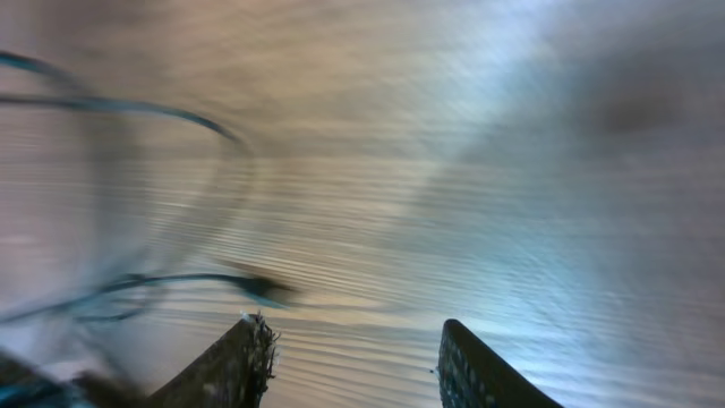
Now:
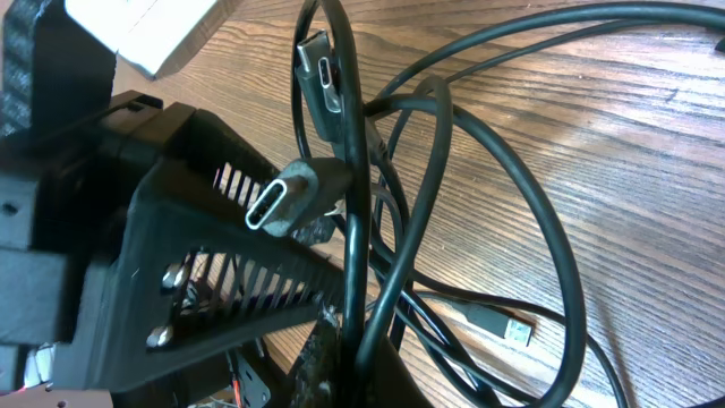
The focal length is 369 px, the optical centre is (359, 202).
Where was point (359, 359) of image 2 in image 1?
on the gripper
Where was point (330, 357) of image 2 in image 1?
on the gripper
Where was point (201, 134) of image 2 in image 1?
moved
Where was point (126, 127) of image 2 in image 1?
moved
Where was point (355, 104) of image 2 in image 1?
moved
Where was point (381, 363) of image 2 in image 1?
on the gripper
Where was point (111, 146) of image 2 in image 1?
moved
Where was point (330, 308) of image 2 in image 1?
moved
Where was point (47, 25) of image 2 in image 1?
moved
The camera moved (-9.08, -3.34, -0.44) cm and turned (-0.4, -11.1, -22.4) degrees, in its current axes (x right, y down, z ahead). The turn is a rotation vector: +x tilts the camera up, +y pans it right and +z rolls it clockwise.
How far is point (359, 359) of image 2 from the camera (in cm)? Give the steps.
Match in image 1: it moves with the camera, so can't triangulate
Depth ≈ 7.2 cm
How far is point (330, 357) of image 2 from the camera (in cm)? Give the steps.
Match in image 1: it moves with the camera, so can't triangulate
Depth ≈ 7.1 cm
